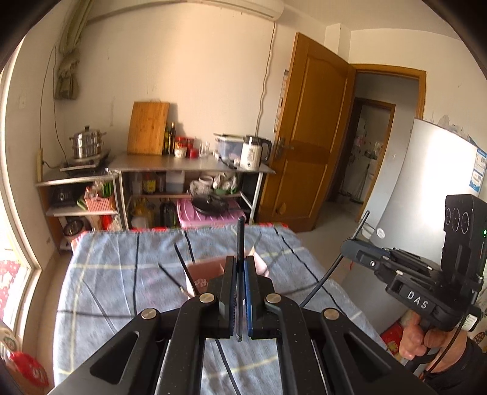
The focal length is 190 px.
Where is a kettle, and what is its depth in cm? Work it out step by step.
Position in the image: (251, 158)
Endpoints: (252, 170), (258, 137)
Span in pixels = √((258 − 252)² + (170 − 137)²) = 34 px
Real span ≈ 24.3 cm
Distance from the camera = focal length × real span / span in pixels = 190 × 24.3 / 34 = 135.8 cm
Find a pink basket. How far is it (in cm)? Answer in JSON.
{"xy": [99, 203], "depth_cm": 100.9}
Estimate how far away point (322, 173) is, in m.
1.755
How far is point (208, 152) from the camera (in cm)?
156.0
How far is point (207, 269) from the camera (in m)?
0.338
